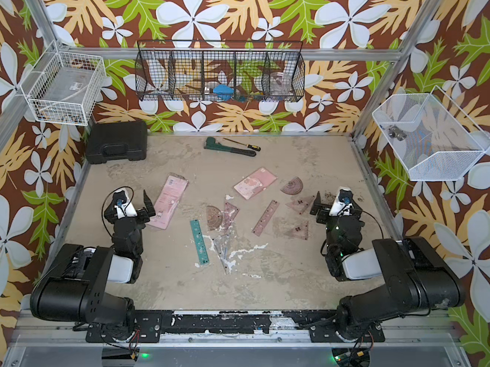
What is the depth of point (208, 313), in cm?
78.9
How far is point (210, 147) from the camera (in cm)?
117.0
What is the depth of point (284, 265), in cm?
87.0
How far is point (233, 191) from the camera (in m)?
1.044
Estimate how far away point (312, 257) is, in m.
0.920
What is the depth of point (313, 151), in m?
1.177
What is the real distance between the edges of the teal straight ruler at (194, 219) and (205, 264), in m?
0.159
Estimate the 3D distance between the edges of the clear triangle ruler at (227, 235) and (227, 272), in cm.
11.6
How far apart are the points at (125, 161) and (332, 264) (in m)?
0.835
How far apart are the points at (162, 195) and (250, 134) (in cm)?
50.7
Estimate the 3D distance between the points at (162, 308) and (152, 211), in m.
0.279
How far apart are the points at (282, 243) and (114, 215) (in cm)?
55.0
